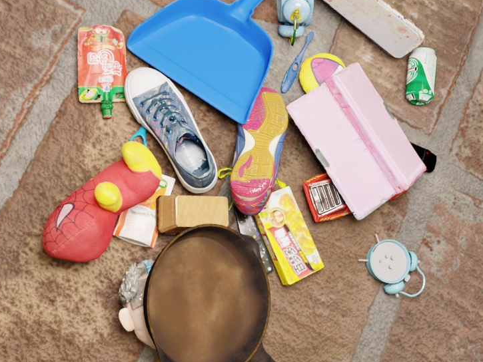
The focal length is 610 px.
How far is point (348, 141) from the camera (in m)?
1.010
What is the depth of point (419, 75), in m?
1.121
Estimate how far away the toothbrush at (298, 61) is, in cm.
111.5
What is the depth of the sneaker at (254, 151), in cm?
102.7
